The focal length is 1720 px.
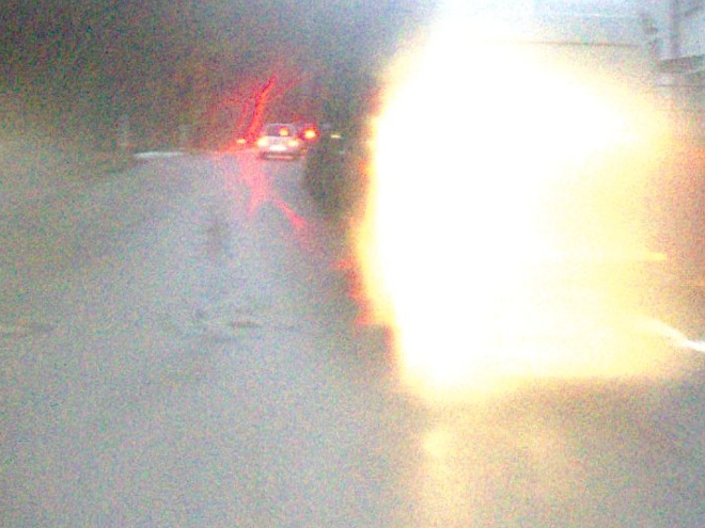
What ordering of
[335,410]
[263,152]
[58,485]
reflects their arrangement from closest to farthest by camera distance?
[58,485] → [335,410] → [263,152]

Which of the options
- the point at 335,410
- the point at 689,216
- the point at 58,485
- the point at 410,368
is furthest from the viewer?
the point at 689,216

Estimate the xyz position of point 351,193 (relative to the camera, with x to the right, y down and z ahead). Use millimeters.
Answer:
(-13, -506, 13132)

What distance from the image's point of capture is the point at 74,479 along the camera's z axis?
7.48m

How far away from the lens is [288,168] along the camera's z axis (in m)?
69.4

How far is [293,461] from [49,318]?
18.4 feet

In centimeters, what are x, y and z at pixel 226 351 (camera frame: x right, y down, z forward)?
(-84, 56, 1156)

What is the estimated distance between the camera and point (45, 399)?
951cm

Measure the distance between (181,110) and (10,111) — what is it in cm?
3675

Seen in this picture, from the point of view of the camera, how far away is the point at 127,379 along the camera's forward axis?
405 inches

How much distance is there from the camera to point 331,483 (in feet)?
24.2

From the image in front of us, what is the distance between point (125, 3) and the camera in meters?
45.6

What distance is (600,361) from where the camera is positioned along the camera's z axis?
1321cm

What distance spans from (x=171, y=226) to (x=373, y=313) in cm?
1105

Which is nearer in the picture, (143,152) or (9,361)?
(9,361)

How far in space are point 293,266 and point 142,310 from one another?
16.1 ft

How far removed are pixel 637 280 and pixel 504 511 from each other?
193cm

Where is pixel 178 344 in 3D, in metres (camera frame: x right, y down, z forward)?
(-1.18, 0.52, 11.78)

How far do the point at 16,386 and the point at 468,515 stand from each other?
4363 millimetres

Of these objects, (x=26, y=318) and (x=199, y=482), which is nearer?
(x=199, y=482)

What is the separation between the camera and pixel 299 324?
522 inches

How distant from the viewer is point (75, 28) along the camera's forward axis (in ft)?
152

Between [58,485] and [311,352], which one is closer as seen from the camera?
[58,485]
